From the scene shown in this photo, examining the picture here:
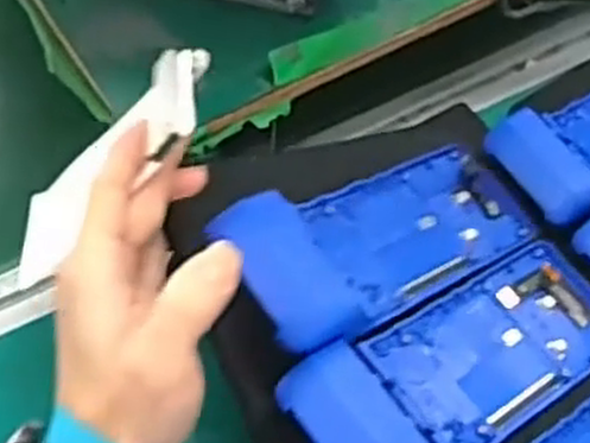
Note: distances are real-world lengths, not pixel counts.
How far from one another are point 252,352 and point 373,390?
68 millimetres

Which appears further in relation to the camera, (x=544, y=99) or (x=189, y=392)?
(x=544, y=99)

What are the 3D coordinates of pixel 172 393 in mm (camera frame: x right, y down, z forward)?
(-48, 68, 363)

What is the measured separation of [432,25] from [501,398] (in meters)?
0.249

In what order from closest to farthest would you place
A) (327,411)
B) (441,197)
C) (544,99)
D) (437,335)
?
(327,411) → (437,335) → (441,197) → (544,99)

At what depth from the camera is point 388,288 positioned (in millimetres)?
507

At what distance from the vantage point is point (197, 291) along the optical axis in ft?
1.176

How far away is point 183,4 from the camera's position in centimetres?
59.8

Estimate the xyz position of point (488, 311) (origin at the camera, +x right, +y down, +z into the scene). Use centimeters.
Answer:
(11.1, 5.2, 52.6)

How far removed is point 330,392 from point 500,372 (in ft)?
0.413

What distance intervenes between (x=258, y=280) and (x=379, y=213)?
0.131 metres

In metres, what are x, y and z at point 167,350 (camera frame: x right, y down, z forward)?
(-0.048, 0.049, 0.351)

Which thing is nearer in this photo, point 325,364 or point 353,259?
point 325,364

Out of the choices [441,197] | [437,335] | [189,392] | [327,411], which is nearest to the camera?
[189,392]

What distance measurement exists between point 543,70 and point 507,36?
0.054m

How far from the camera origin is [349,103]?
718mm

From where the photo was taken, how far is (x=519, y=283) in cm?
54.3

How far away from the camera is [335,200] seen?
0.534 meters

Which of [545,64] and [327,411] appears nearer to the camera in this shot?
[327,411]

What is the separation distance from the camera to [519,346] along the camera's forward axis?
0.519 metres

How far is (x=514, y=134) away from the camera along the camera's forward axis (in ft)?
2.012

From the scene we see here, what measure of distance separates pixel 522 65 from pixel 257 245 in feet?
1.206

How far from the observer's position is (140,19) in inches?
23.16
